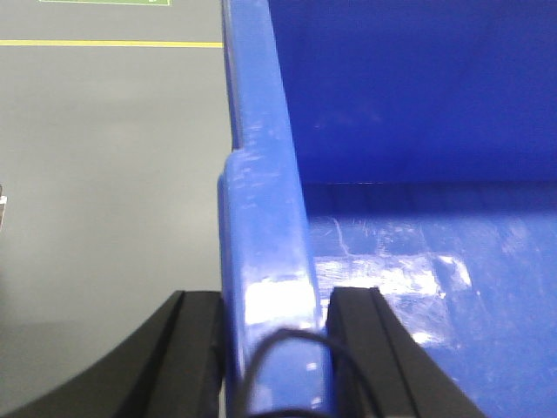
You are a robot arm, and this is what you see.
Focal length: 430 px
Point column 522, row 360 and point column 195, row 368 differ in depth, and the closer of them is point column 195, row 368.
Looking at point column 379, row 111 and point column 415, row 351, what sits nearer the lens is point column 415, row 351.
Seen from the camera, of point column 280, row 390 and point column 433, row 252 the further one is point column 433, row 252.
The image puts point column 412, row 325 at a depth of 299mm.
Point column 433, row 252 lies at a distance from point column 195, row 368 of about 274mm.
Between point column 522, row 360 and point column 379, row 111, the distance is 193mm.
